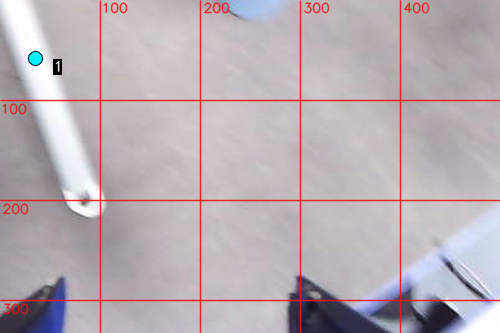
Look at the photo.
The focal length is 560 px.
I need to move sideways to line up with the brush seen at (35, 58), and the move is 4 inches to the left.
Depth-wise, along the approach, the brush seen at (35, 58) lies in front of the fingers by 10 inches.
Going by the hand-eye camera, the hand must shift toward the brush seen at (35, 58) up.
